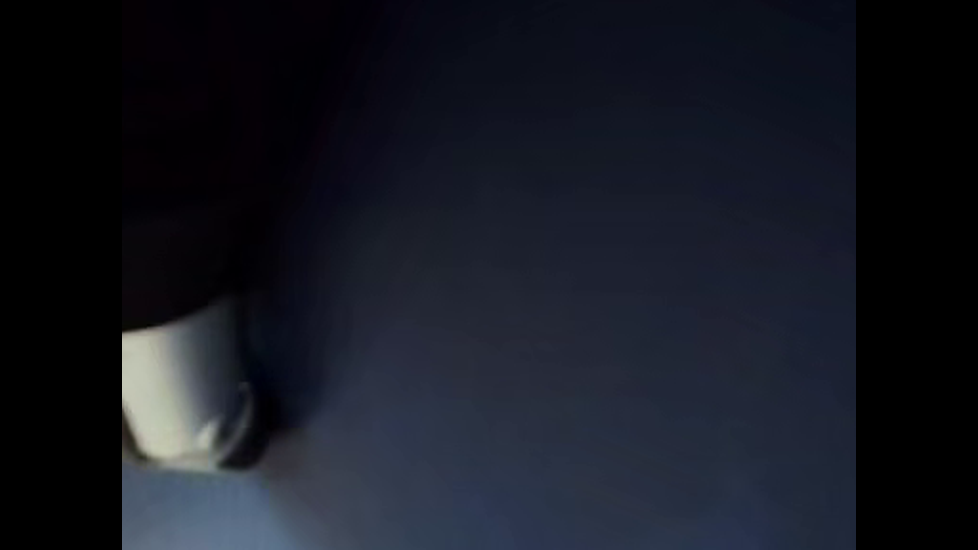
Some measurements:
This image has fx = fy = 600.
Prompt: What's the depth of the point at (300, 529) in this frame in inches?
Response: The point at (300, 529) sits about 3.8 in away.

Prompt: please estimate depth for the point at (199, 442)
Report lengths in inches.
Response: Approximately 3.2 in.

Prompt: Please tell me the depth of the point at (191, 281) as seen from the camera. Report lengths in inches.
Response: 2.7 in from the camera.

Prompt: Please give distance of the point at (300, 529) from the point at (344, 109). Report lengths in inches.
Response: That's roughly 2.7 in.

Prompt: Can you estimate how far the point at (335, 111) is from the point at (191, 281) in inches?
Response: I get 1.0 in.

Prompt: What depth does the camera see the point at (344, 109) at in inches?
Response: Looks like 2.6 in.

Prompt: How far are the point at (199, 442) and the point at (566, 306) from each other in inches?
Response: ~2.2 in

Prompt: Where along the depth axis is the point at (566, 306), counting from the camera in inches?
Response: Around 2.5 in.

